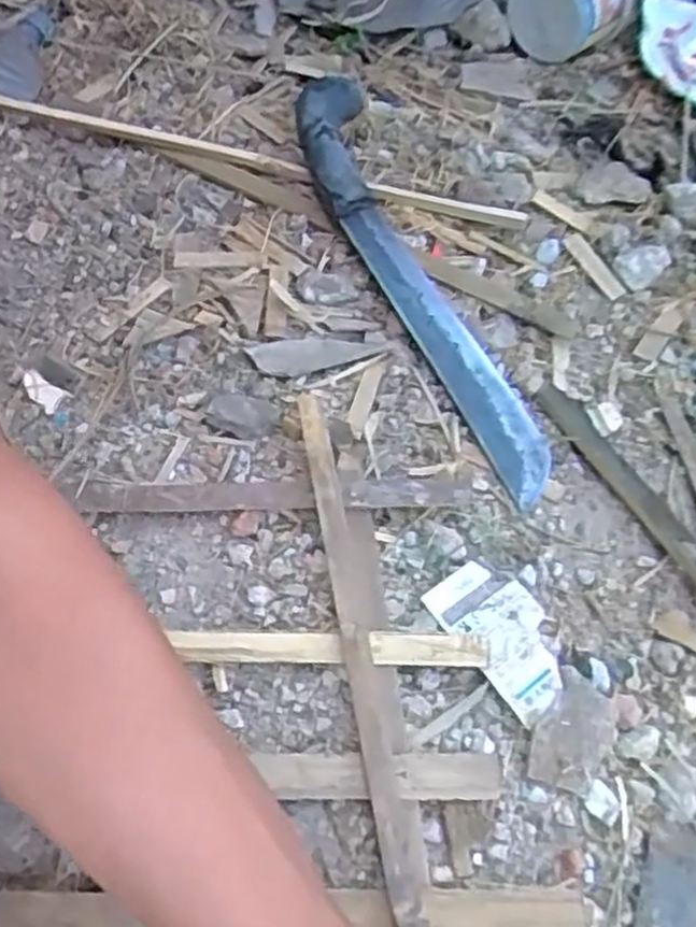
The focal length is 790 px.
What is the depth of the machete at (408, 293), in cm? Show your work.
Endpoints: (307, 82), (532, 509)
True size ≈ 35.9 cm
Apparent size = √((532 - 307)² + (509 - 82)²) = 483 px
Distance from the camera = focal length · true size / apparent size = 790 · 35.9 / 483 = 58.7 cm
